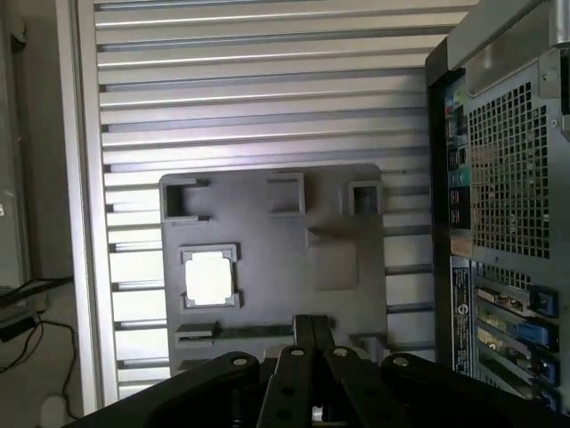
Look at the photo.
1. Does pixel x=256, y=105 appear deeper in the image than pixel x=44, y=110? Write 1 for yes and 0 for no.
0
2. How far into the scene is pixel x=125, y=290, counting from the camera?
13.7 in
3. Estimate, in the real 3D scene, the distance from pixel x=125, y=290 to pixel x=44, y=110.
43.1 in
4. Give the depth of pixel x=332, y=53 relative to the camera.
13.4 in
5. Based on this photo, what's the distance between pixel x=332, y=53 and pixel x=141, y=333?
13.2 in
